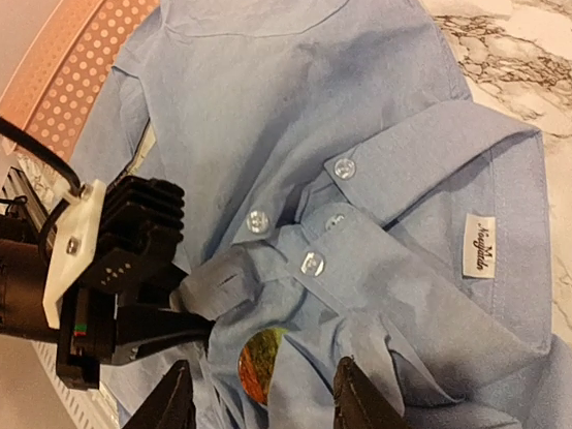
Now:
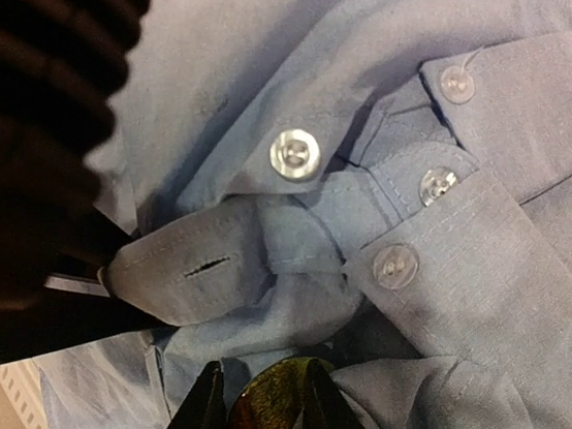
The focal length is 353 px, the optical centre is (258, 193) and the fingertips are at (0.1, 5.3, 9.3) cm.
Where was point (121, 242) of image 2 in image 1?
[183, 276]
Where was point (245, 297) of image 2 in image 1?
[247, 293]
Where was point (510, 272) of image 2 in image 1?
[376, 258]
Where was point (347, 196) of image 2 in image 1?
[289, 237]
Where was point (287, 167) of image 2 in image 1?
[254, 228]
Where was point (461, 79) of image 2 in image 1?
[345, 165]
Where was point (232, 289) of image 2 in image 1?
[241, 289]
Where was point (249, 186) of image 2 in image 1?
[240, 239]
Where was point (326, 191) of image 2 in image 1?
[280, 236]
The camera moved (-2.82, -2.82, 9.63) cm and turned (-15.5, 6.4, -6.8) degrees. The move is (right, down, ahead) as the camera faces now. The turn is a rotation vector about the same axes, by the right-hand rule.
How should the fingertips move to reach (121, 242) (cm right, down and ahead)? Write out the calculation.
Match in image 1: (183, 276)
Lens distortion: small
With the camera's turn undone = (183, 276) rotated by (15.5, -6.4, 6.8) degrees = (139, 168)
Parallax in y = 168 - 242 = -74 px
Pixels from centre = 168 - 193 = -25 px
Depth = (focal length * move down - pixels from centre * move ahead) / parallax = (353 * (-2.82) - (-25) * 9.63) / (-74) = (-995.46 - (-240.75)) / (-74) = -754.71 / (-74) = 10.2 cm
Right of the camera ~ -4.2 cm
Down from the camera ~ 1.5 cm
Offset = (right, down, depth) - fingertips = (-4.2, 1.5, 10.2) - (0.1, 5.3, 9.3) = (-4.3, -3.8, 0.9) cm
Would the fingertips close on that exact spot? no
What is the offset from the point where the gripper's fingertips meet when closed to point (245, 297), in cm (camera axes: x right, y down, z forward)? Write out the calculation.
Match in image 1: (247, 293)
Lens distortion: small
With the camera's turn undone = (247, 293) rotated by (15.5, -6.4, 6.8) degrees = (202, 191)
Parallax in y = 191 - 297 = -106 px
Pixels from centre = 191 - 193 = -2 px
Depth = (focal length * move down - pixels from centre * move ahead) / parallax = (353 * (-2.82) - (-2) * 9.63) / (-106) = (-995.46 - (-19.26)) / (-106) = -976.2 / (-106) = 9.2 cm
Right of the camera = (x - centre x) * depth / focal length = (245 - 258) * 9.2 / 353 = -0.3 cm
Down from the camera = (y - centre y) * depth / focal length = (297 - 193) * 9.2 / 353 = 2.7 cm
Offset = (right, down, depth) - fingertips = (-0.3, 2.7, 9.2) - (0.1, 5.3, 9.3) = (-0.4, -2.6, -0.1) cm
Would the fingertips close on that exact spot? no
